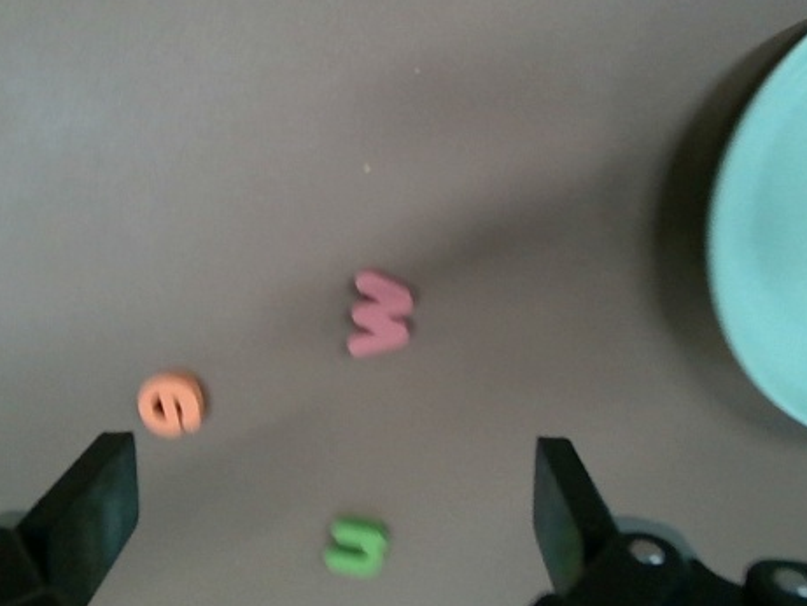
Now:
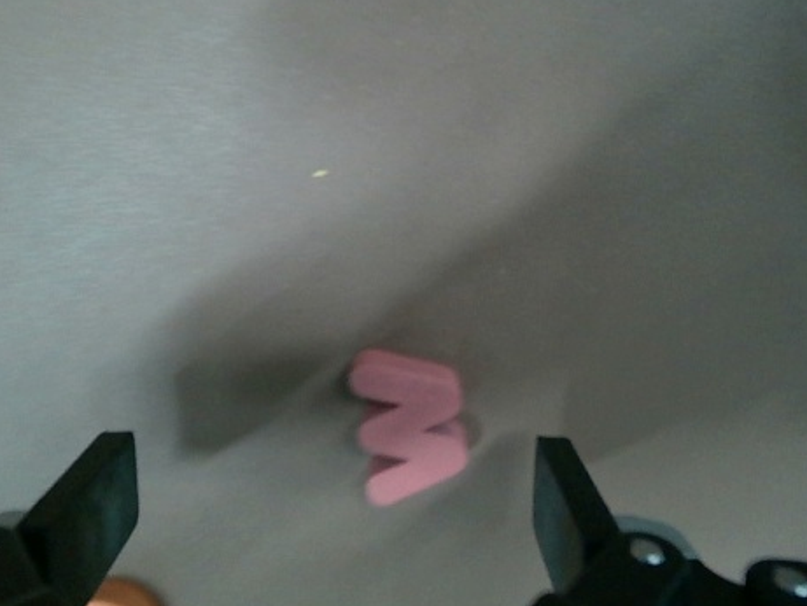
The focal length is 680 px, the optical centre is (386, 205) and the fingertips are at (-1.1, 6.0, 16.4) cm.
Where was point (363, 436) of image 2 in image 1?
[353, 315]
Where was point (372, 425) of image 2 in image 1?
[360, 309]
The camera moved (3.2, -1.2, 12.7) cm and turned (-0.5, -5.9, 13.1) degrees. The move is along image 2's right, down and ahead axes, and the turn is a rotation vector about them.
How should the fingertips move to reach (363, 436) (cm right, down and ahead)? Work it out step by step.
Same point in image 1: (353, 315)
Lens distortion: small
Corrected for the turn = (353, 315) rotated by (0.5, 5.9, -13.1) degrees = (448, 306)
Shift in y = 306 − 436 = -130 px
Pixels from centre = 306 − 205 = 101 px
Depth = (focal length × move down − pixels from centre × move ahead) ÷ shift = (680 × (-1.2) − 101 × 12.7) ÷ (-130) = (-816 − 1282.7) ÷ (-130) = -2098.7 ÷ (-130) = 16.1 cm
Right of the camera = (x − centre x) × depth ÷ focal length = (363 − 386) × 16.1 ÷ 680 = -0.5 cm
Down from the camera = (y − centre y) × depth ÷ focal length = (436 − 205) × 16.1 ÷ 680 = 5.5 cm
Offset = (right, down, depth) − fingertips = (-0.5, 5.5, 16.1) − (-1.1, 6.0, 16.4) = (0.6, -0.5, -0.3) cm
Between the fingers? yes
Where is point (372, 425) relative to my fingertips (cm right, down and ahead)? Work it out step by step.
Same point in image 1: (360, 309)
Lens distortion: small
Corrected for the turn = (360, 309) rotated by (0.5, 5.9, -13.1) degrees = (453, 299)
Shift in y = 299 − 425 = -126 px
Pixels from centre = 299 − 205 = 94 px
Depth = (focal length × move down − pixels from centre × move ahead) ÷ shift = (680 × (-1.2) − 94 × 12.7) ÷ (-126) = (-816 − 1193.8) ÷ (-126) = -2009.8 ÷ (-126) = 16.0 cm
Right of the camera = (x − centre x) × depth ÷ focal length = (372 − 386) × 16.0 ÷ 680 = -0.3 cm
Down from the camera = (y − centre y) × depth ÷ focal length = (425 − 205) × 16.0 ÷ 680 = 5.2 cm
Offset = (right, down, depth) − fingertips = (-0.3, 5.2, 16.0) − (-1.1, 6.0, 16.4) = (0.8, -0.8, -0.4) cm
Between the fingers? yes
